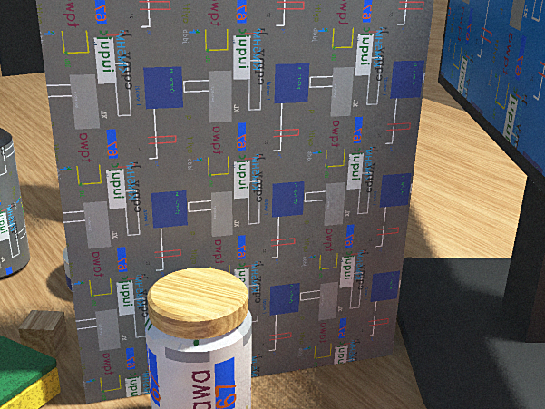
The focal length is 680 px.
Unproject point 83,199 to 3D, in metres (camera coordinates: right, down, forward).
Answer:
(-0.108, -0.003, 0.395)

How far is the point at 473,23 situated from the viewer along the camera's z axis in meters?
0.616

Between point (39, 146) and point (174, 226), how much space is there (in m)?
0.561

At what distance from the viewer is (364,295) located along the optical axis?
475 millimetres

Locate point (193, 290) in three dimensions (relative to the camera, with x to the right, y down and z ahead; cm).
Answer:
(-4.5, 4.9, 38.5)

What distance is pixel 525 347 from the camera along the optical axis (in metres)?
0.500

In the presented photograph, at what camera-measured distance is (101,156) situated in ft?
1.273

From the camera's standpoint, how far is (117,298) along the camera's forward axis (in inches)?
16.80

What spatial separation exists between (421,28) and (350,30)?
45 mm

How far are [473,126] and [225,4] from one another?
2.475ft

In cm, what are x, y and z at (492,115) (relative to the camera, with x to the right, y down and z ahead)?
(18.4, -7.4, 56.0)

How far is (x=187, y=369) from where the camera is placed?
371 millimetres

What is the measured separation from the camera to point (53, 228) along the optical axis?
2.270 feet

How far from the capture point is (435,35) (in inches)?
109.80

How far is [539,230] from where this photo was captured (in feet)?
1.590
